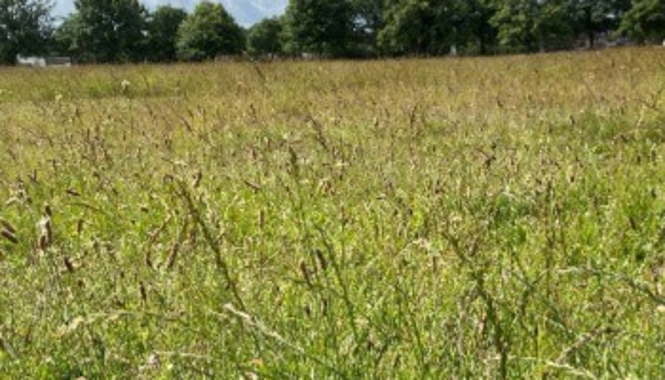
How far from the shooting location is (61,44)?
68.0m

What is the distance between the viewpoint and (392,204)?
3.84 meters

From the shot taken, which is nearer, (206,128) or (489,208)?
(489,208)

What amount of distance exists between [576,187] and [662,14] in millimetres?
73137

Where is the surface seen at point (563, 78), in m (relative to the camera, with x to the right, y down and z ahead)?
(3.74, -1.81, 9.86)

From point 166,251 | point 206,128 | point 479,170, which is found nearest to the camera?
point 166,251

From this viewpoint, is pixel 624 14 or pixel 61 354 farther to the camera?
pixel 624 14

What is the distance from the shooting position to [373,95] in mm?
9629

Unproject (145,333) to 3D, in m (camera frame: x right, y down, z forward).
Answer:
(-0.69, 0.55, 2.61)

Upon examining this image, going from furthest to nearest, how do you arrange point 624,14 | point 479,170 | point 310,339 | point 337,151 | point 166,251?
point 624,14, point 337,151, point 479,170, point 166,251, point 310,339

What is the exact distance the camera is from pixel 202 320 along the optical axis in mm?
2491

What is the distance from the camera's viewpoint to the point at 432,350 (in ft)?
6.85

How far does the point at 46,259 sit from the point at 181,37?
6924 centimetres

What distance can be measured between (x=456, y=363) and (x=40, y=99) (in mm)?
13811

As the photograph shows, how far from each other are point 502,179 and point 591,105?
3515 millimetres

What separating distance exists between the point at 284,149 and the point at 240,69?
938 centimetres

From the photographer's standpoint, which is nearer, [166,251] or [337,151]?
[166,251]

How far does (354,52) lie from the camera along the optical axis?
63325mm

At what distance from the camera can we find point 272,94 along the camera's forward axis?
1062 centimetres

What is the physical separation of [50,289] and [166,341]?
543mm

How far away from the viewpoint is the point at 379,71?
13234 millimetres

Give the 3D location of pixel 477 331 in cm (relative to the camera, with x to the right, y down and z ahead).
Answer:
(47, 45, 200)

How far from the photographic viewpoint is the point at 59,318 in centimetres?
268
